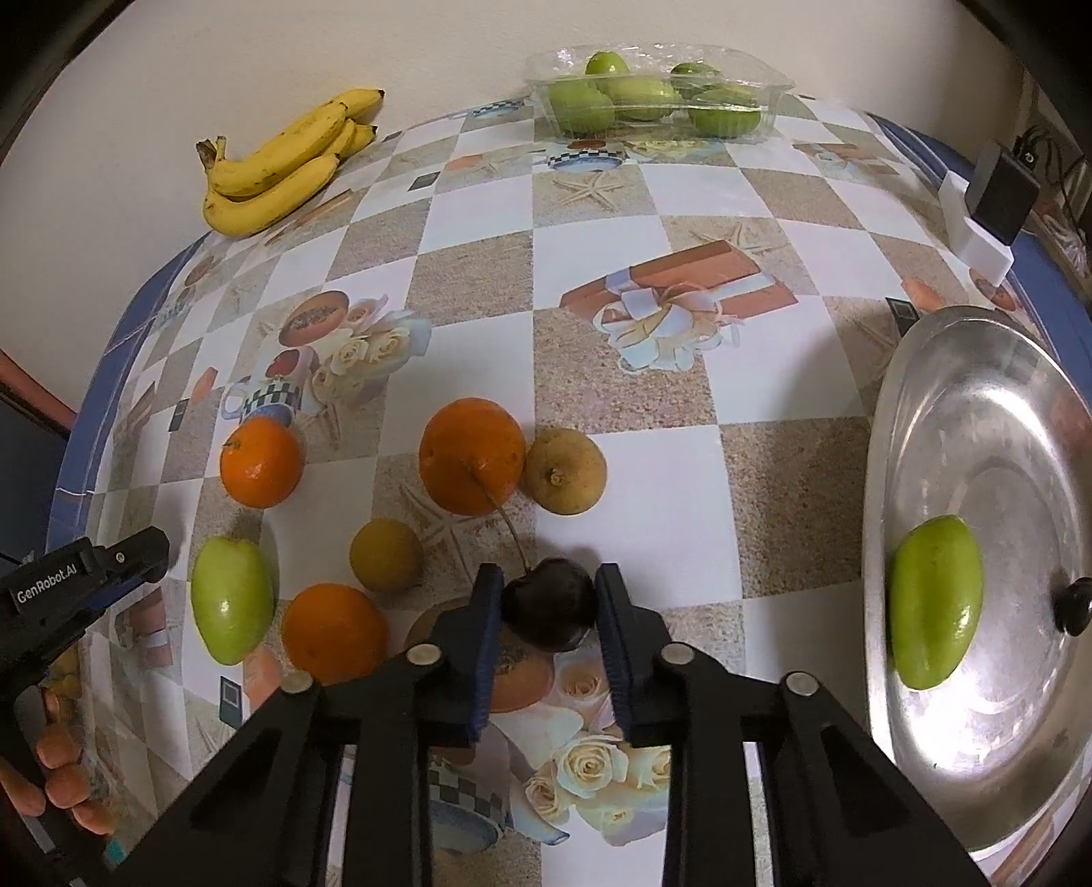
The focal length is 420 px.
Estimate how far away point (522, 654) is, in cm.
12.6
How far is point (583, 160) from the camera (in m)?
0.216
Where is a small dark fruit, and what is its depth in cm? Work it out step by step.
Location: (547, 604)
Edges: (515, 633), (592, 582)
Span in the image = sqrt((592 - 515)^2 + (633 - 582)^2) = 92 px
Physical span: about 2.6 cm
Distance from the camera = focal length * physical span / span in the image = 420 * 2.6 / 92 = 11.9 cm
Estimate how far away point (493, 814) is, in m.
0.105
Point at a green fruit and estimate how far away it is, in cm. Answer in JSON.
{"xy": [233, 589], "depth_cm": 12.3}
